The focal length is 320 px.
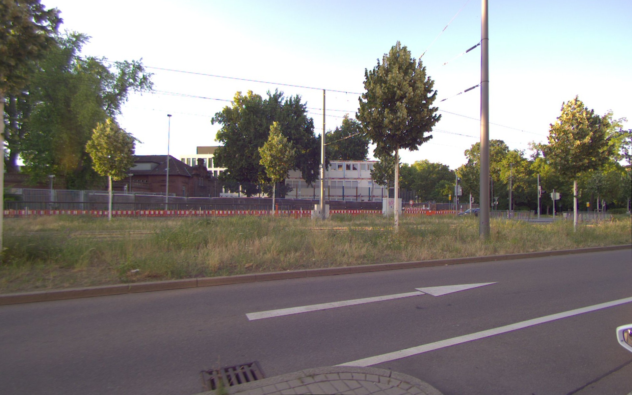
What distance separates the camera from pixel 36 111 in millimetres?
38414

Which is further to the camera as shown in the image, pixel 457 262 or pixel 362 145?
pixel 362 145

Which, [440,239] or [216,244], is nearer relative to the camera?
[216,244]

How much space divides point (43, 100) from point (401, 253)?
46797 millimetres

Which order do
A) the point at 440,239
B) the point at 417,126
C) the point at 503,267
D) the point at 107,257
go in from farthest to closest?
the point at 440,239
the point at 417,126
the point at 503,267
the point at 107,257

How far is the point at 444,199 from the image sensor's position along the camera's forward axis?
6363 cm

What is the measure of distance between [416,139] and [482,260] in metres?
4.28

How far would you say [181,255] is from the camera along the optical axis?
705 cm

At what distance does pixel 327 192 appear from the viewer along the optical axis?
2127 inches

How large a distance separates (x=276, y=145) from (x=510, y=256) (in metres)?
16.6

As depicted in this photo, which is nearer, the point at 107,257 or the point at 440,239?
the point at 107,257

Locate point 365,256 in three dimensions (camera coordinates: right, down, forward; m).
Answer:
(1.13, 1.31, 7.78)

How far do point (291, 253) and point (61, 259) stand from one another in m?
4.80

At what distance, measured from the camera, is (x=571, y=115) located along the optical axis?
14276 millimetres

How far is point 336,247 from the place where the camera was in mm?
8756

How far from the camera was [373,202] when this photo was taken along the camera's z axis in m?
45.5

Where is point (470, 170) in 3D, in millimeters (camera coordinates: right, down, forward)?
(14819, -2803, 31647)

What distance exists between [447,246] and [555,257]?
283 cm

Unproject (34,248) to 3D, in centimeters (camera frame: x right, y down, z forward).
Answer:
(-599, 99, 684)

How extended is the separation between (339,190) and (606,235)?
41.5 metres

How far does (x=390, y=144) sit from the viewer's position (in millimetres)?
10271

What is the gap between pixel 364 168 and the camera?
53809 millimetres

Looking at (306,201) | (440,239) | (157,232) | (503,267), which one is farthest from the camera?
(306,201)
